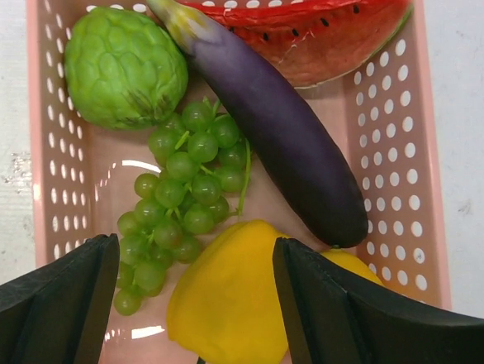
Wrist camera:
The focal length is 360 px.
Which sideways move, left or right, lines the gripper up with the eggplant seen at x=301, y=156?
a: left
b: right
b
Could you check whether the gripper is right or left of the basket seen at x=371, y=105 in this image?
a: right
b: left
b
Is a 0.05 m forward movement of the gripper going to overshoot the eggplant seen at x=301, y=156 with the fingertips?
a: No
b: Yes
a
